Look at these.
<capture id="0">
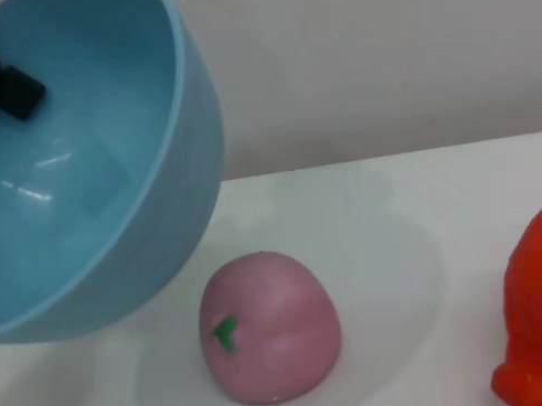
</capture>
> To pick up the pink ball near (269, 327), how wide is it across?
0.059 m
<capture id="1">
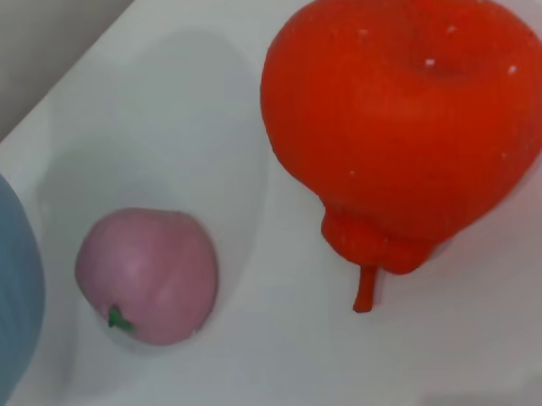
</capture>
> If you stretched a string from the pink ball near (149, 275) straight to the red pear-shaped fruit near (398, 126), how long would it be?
0.132 m
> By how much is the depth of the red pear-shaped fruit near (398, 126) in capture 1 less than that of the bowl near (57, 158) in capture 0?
0.163 m
